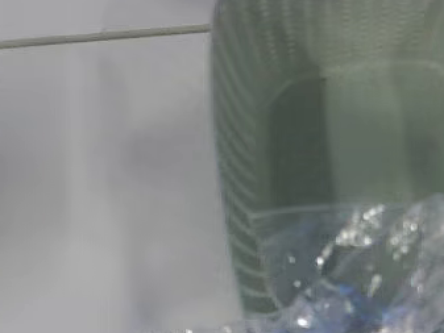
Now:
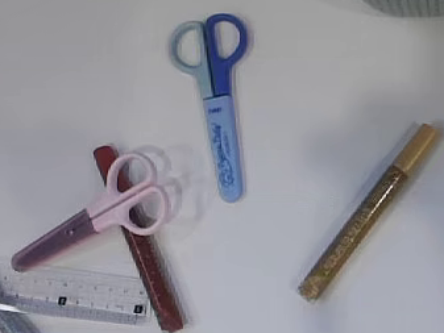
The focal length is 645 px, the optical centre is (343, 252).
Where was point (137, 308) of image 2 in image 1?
out of view
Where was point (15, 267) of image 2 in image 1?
out of view
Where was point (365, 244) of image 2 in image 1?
out of view
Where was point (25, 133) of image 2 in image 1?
out of view
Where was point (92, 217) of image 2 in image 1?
out of view
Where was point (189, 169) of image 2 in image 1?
out of view
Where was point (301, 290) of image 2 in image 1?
out of view
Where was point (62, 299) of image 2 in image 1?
out of view
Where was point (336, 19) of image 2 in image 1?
out of view
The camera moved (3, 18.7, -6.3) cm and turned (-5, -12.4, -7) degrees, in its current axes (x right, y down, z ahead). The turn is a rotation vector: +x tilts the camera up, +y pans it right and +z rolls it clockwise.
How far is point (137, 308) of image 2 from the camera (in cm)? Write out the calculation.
Same point in image 1: out of view, so can't triangulate
Depth by eye ≈ 42.0 cm
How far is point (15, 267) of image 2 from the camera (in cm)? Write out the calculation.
Same point in image 1: out of view, so can't triangulate
Depth by eye ≈ 43.6 cm
